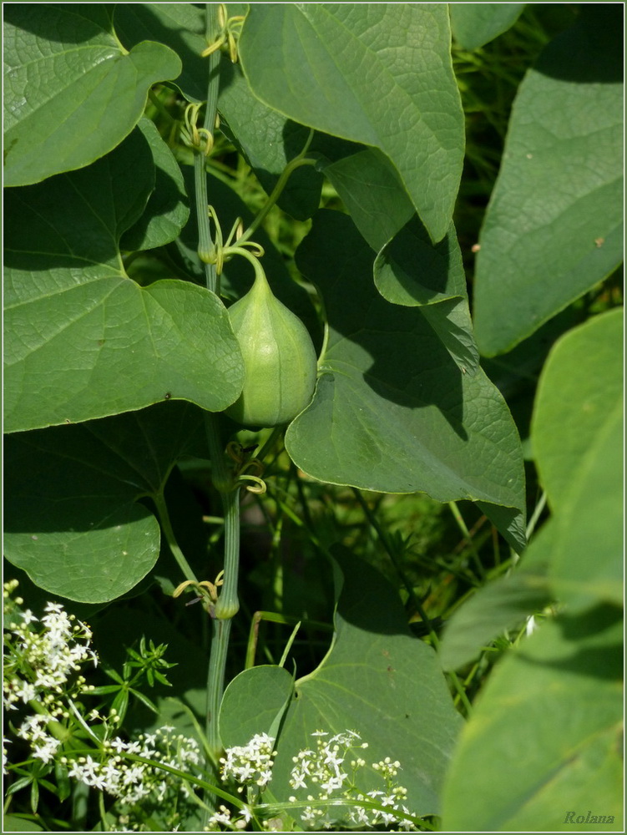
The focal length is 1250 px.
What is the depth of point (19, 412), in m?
0.343
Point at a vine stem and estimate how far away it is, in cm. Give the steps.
Position in the image: (277, 192)
Edge pixels: (240, 243), (312, 131)
Size in the image = √((312 − 240)² + (243 − 131)²) = 133 px
Actual size ≈ 3.9 cm
Distance from the camera = focal length × actual size / size in the image = 1250 × 3.9 / 133 = 36.7 cm
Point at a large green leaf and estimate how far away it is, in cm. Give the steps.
Position in the image: (396, 392)
Edge pixels: (300, 247), (518, 545)
Size in the image = √((518 − 300)² + (545 − 247)²) = 369 px
Actual size ≈ 11.8 cm
Distance from the camera = focal length × actual size / size in the image = 1250 × 11.8 / 369 = 40.0 cm
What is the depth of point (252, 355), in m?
0.359
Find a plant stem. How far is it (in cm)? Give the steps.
Position in the image: (215, 684)
Edge pixels: (214, 764), (220, 620)
Size in the image = √((220 − 214)² + (764 − 620)²) = 144 px
Actual size ≈ 4.5 cm
Distance from the camera = focal length × actual size / size in the image = 1250 × 4.5 / 144 = 39.1 cm
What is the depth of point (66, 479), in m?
0.400
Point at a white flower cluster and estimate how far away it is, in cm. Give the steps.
Position in the image: (139, 772)
Edge pixels: (69, 776), (201, 759)
Size in the image = √((201 − 69)² + (776 − 759)²) = 133 px
Actual size ≈ 4.0 cm
Distance from the camera = focal length × actual size / size in the image = 1250 × 4.0 / 133 = 37.6 cm
